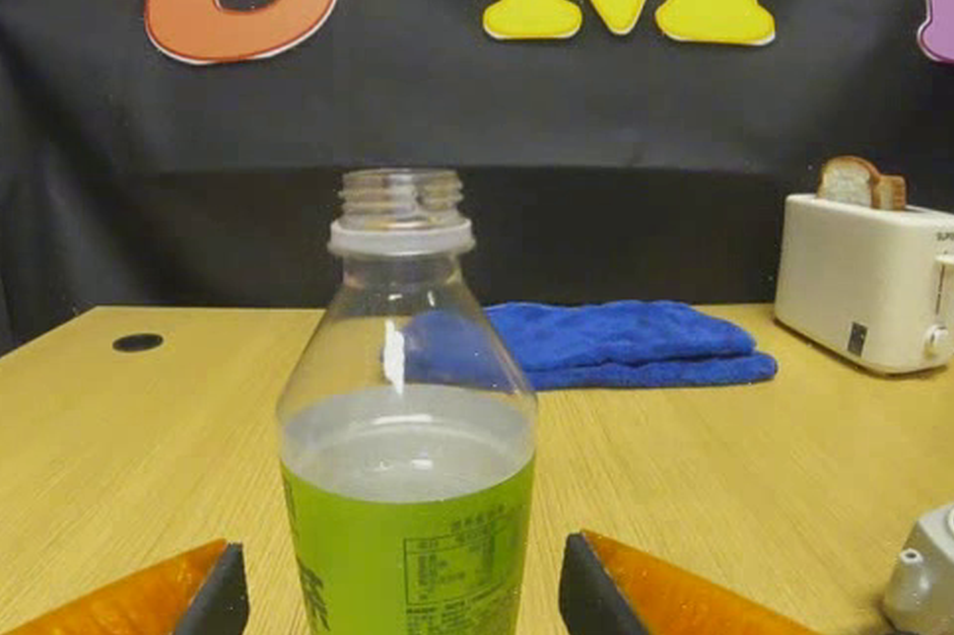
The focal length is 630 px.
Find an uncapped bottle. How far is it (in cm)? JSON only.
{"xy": [410, 462], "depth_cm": 12.0}
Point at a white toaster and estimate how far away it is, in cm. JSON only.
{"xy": [870, 281], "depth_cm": 41.9}
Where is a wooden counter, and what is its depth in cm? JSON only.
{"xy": [22, 462], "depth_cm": 35.6}
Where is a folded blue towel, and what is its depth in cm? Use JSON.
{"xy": [604, 340], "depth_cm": 49.3}
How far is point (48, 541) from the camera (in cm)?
26.9
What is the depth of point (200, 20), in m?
0.68
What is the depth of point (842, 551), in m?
0.22
